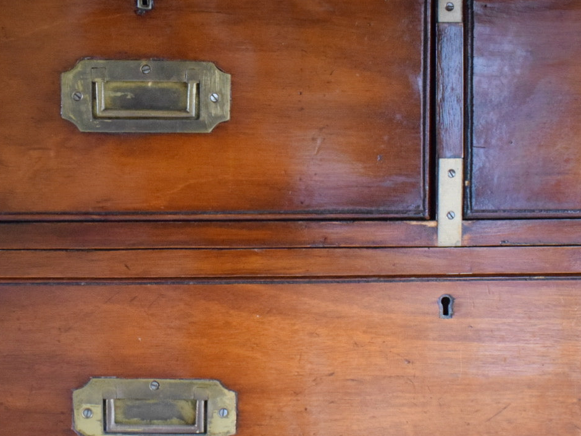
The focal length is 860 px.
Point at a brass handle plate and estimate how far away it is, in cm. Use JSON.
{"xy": [146, 96], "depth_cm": 58.8}
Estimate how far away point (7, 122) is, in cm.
59.0
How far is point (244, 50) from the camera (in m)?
0.587
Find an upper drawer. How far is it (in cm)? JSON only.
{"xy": [232, 21], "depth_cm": 58.6}
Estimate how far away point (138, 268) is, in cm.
59.9
